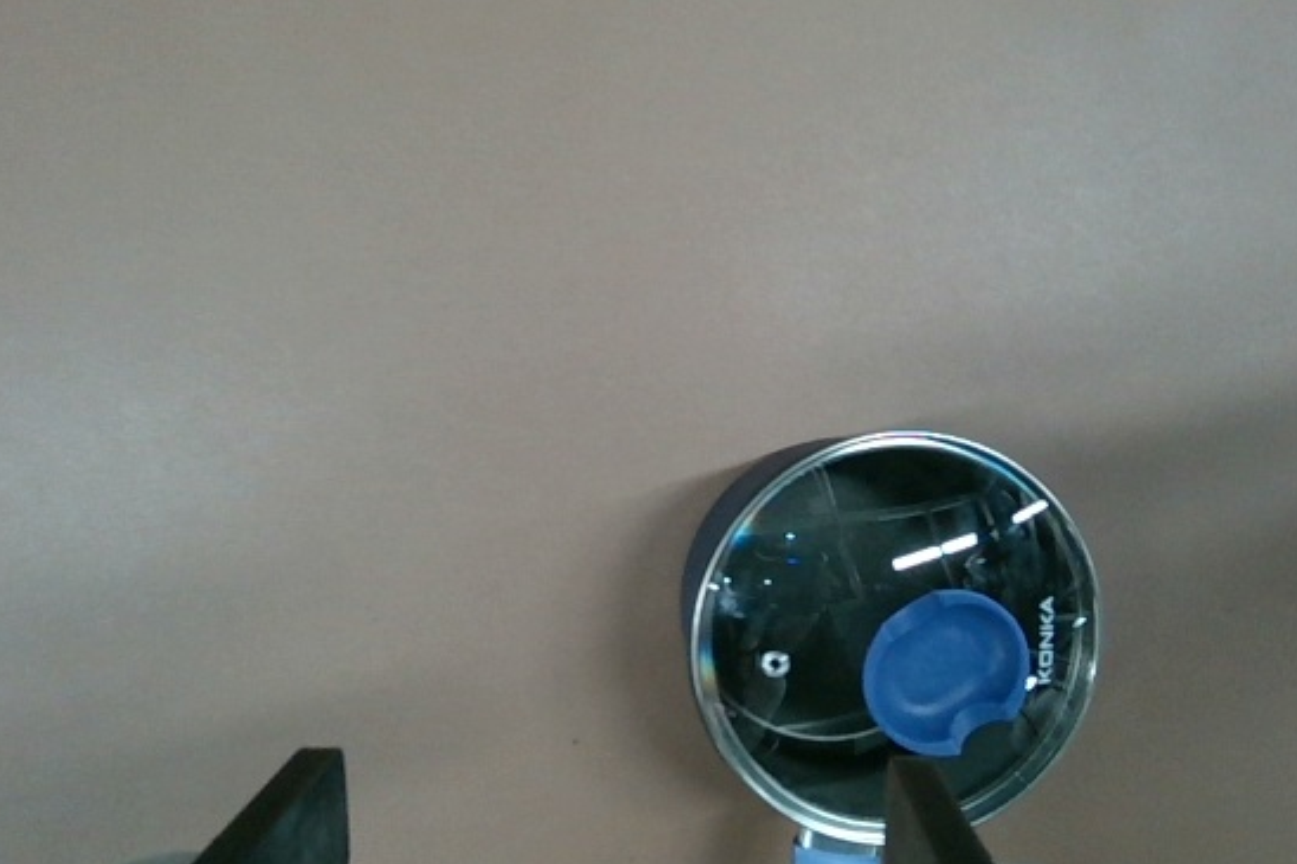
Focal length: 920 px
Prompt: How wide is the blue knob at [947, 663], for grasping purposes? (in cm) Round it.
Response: 6 cm

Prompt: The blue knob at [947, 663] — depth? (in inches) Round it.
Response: 13 in

